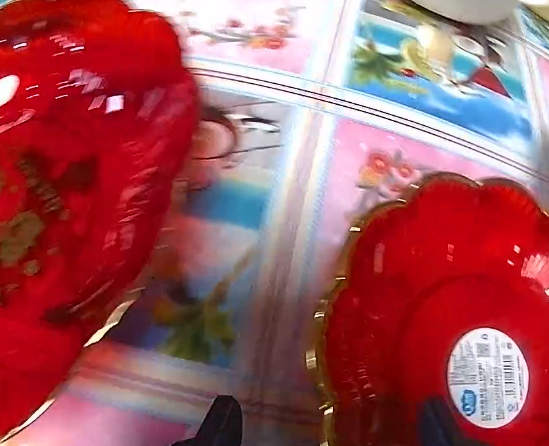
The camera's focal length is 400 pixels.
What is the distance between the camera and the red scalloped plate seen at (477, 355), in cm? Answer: 14.6 cm.
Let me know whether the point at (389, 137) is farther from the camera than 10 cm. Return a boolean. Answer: true
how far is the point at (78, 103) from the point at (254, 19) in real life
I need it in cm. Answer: About 11.5 cm.
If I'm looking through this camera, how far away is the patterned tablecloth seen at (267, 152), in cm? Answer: Roughly 18.1 cm.
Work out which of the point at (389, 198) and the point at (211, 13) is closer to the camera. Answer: That would be the point at (389, 198).
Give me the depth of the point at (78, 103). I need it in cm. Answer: Depth: 17.1 cm.
